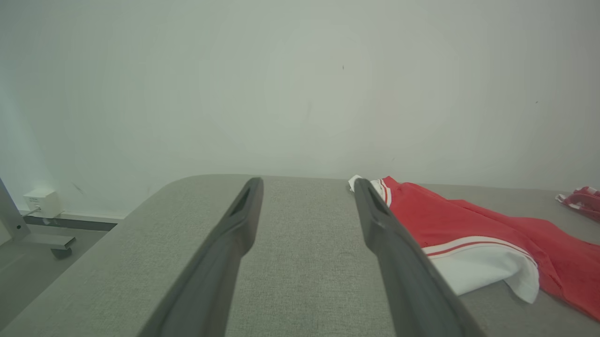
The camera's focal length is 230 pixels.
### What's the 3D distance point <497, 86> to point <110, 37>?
106.3cm

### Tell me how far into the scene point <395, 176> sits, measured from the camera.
71.4cm

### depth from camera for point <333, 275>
27.8cm

